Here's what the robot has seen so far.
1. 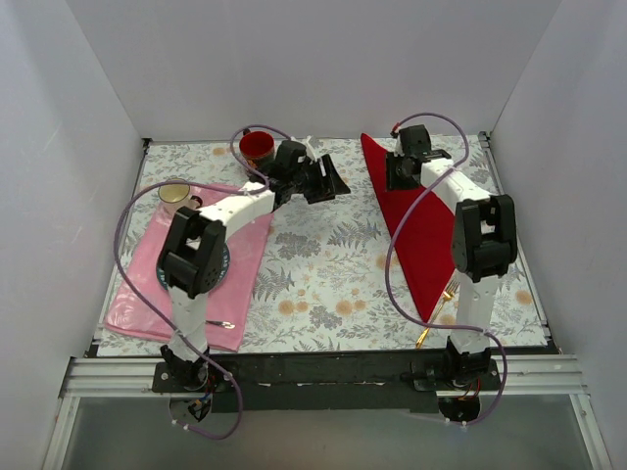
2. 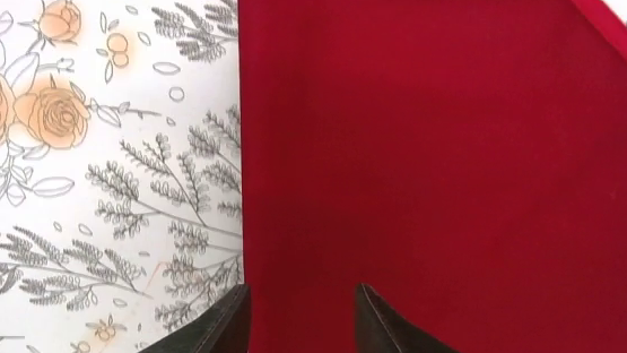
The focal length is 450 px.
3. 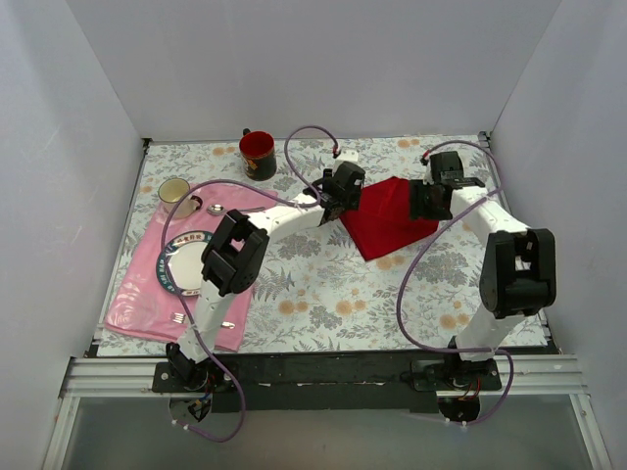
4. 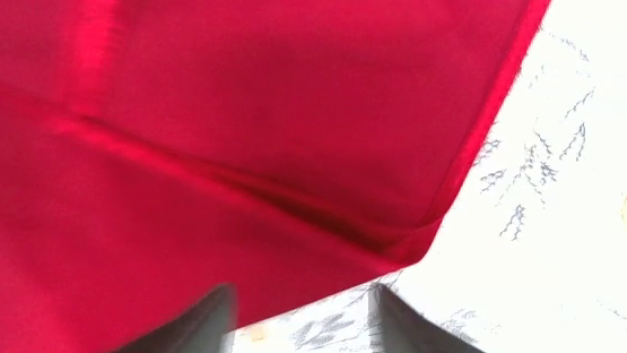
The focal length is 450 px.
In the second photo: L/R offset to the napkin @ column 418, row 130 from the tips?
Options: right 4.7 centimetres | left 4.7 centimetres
right 4.7 centimetres
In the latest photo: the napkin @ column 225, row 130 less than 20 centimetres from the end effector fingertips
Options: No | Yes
Yes
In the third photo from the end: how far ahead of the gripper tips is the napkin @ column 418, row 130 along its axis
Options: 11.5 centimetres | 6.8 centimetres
6.8 centimetres
